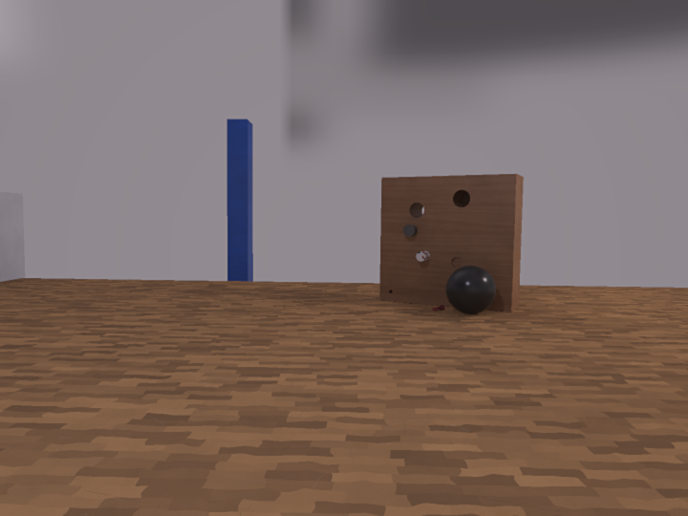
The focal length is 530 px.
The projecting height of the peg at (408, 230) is 1.4 cm.
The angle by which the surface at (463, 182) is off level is 90°.
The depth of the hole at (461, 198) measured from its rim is 5.1 cm.
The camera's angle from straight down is 86°.
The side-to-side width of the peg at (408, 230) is 1.9 cm.
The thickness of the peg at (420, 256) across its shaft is 1.5 cm.
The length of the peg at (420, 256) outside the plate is 2.0 cm.
